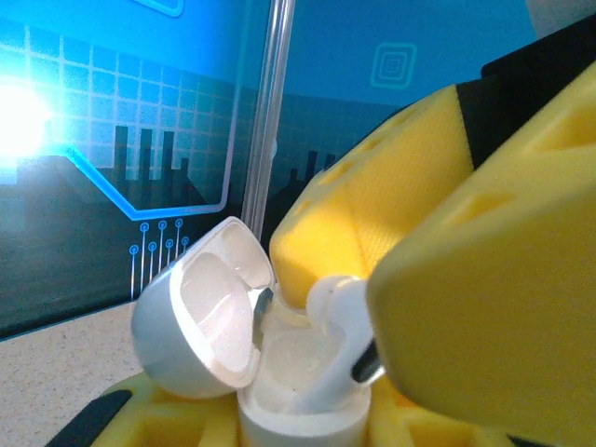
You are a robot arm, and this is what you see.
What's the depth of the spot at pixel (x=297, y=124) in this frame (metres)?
0.765 m
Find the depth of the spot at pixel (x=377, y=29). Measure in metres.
0.651 m
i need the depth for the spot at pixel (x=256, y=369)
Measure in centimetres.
6.1 cm
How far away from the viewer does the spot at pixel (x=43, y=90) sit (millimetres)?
466 mm
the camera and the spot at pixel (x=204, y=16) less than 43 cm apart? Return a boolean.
False
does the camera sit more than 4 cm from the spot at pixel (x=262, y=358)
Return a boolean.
True
